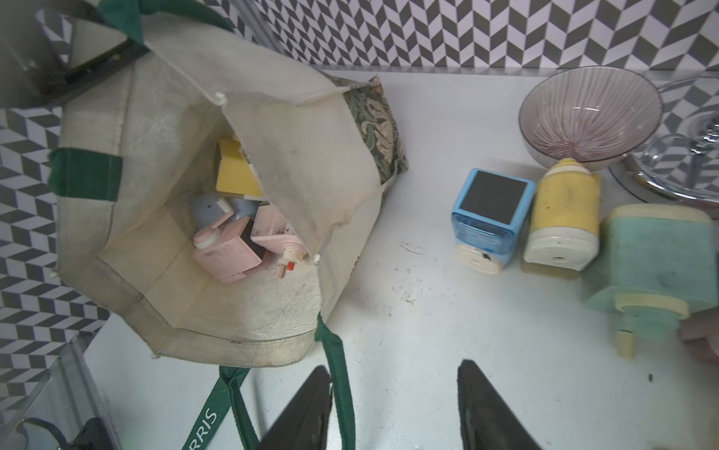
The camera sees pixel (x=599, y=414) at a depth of 0.203 m.
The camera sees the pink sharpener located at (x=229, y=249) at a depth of 0.348 m.
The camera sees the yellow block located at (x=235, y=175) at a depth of 0.340 m.
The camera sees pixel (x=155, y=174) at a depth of 0.261 m.
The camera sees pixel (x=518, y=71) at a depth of 0.387 m.
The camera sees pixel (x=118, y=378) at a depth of 0.419 m.
